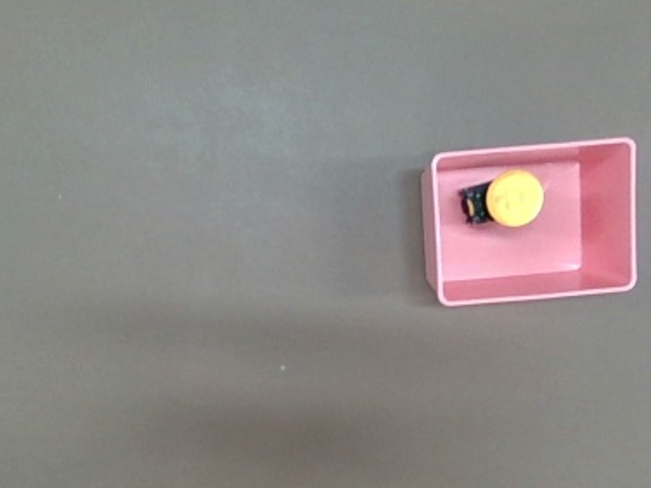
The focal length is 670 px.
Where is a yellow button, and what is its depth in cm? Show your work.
Location: (515, 196)
Edges: (487, 198), (542, 198)
Span in the image = 542 - 487 = 55 px
True span: about 3.9 cm
Depth = focal length * true span / span in the image = 670 * 3.9 / 55 = 47.5 cm
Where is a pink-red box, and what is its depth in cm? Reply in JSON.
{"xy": [575, 251], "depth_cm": 54.8}
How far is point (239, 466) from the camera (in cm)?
57.9
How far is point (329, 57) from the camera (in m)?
0.53
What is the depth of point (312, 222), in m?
0.55
